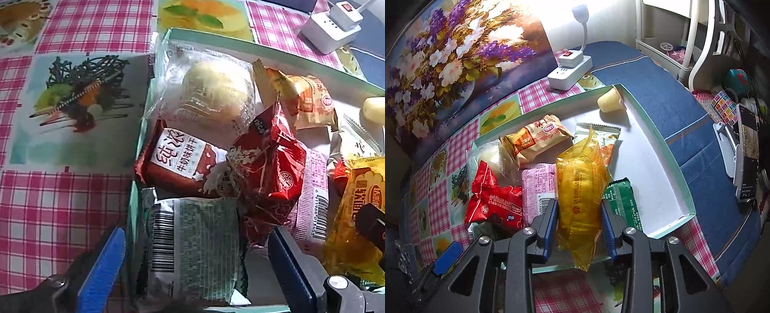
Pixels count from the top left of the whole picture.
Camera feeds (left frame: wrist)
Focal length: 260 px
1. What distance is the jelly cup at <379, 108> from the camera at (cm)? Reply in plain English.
The range from the camera to the jelly cup at <379, 108> is 24.5 cm.
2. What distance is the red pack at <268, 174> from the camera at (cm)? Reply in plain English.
The range from the camera to the red pack at <268, 174> is 12.8 cm.
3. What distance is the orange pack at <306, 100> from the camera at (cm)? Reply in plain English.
The range from the camera to the orange pack at <306, 100> is 19.2 cm.
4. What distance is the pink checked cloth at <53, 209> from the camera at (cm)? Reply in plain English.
The range from the camera to the pink checked cloth at <53, 209> is 17.5 cm.
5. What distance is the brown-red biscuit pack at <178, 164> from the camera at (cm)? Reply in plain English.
The range from the camera to the brown-red biscuit pack at <178, 164> is 17.7 cm.
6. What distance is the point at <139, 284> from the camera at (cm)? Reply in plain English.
The range from the camera to the point at <139, 284> is 13.2 cm.
